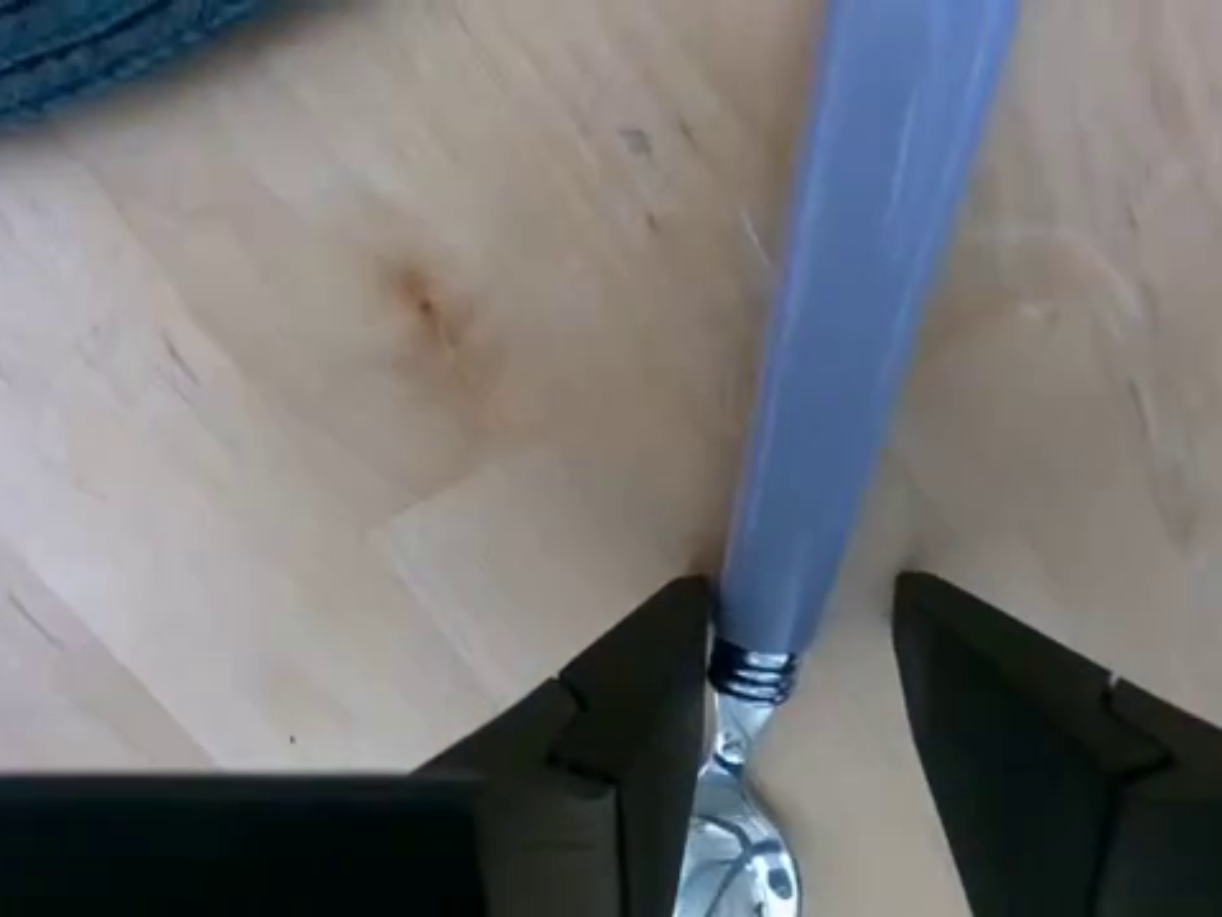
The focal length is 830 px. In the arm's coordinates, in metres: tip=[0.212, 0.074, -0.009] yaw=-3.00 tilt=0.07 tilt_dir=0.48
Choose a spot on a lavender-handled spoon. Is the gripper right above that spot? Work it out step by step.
Lavender-handled spoon: at (833, 332)
Where the gripper would land: (800, 603)
Gap right in the image ~ 0.002 m
Gap up in the image ~ 0.039 m
Image right, in the arm's axes = (cos(yaw), sin(yaw)) = (cos(-3.00), sin(-3.00)) = (-0.990, -0.141)
Image up, in the arm's axes = (-sin(yaw), cos(yaw)) = (0.141, -0.990)
Move = gap right * image right + gap up * image up = 0.002 * (-0.990, -0.141) + 0.039 * (0.141, -0.990) = (0.004, -0.039) m
Target = tip + move = (0.212, 0.074) + (0.004, -0.039) = (0.216, 0.035) m
Length of the move = sqrt(0.004**2 + (-0.039)**2) = 0.039 m
Lined up (within 0.02 m)? 0.039 >= 0.02, so no
